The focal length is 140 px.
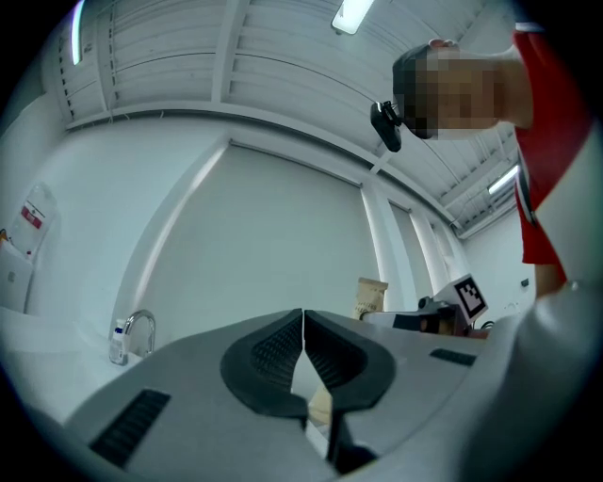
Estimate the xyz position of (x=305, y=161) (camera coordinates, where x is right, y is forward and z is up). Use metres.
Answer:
(0.038, 1.353, 0.814)

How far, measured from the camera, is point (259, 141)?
117.9cm

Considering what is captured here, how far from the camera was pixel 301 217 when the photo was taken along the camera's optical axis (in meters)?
1.036

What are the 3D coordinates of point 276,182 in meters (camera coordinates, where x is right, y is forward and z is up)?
(-0.211, 1.120, 0.483)

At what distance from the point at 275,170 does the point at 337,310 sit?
120.5 cm

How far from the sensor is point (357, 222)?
1.250m

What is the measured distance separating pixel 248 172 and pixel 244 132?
18.62 inches

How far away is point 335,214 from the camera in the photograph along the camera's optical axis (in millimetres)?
1192

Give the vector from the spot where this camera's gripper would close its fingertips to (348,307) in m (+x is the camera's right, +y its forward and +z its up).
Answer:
(0.286, 0.725, -0.377)

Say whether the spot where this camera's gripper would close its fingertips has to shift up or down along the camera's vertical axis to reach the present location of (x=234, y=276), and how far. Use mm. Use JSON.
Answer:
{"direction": "down", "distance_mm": 136}

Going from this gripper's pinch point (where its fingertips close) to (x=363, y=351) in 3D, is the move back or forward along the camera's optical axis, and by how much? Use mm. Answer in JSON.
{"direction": "back", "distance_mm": 52}

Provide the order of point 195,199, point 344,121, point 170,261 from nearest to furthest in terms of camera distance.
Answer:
point 170,261, point 195,199, point 344,121

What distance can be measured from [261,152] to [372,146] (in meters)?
1.286

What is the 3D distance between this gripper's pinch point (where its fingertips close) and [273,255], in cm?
73.9

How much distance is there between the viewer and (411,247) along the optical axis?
1464mm

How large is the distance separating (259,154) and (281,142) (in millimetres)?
239

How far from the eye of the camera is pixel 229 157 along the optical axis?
3.527ft

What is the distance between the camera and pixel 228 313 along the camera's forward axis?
60.0 cm

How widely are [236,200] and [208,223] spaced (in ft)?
0.817

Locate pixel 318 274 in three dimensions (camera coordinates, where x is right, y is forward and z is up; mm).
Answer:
(106, 874, -215)

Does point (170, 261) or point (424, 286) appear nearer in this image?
point (170, 261)

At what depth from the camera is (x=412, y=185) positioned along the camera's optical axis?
1.593m

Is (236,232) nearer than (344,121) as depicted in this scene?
Yes

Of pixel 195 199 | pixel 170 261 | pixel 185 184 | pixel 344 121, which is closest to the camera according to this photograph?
pixel 170 261

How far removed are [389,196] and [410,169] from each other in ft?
1.834

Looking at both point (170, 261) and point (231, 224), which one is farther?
point (231, 224)

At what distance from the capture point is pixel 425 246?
152.8 cm
